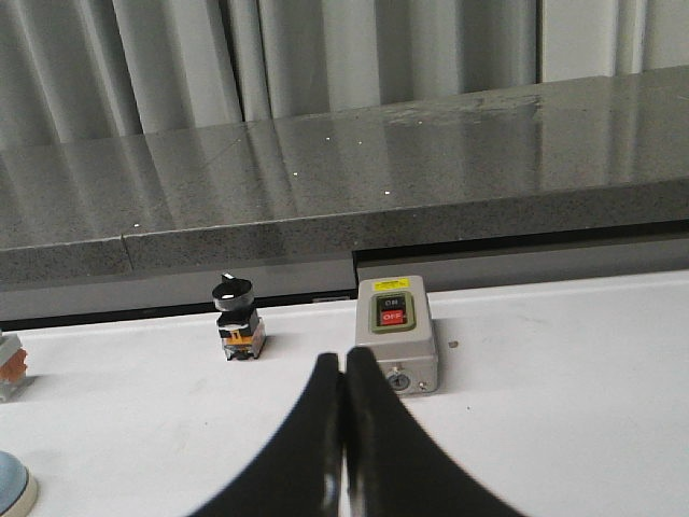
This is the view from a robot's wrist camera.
[request] From the camera's point of view, is the surface at column 519, row 306 more than 78 cm away?
[reply] No
[request] Tell me the distance from the viewpoint to the surface at column 427, row 407.
[reply] About 38.0 cm
[request] Let me know how far beyond the surface at column 570, row 395 the surface at column 565, row 317 sits along the viewing direction.
[reply] About 8.7 cm
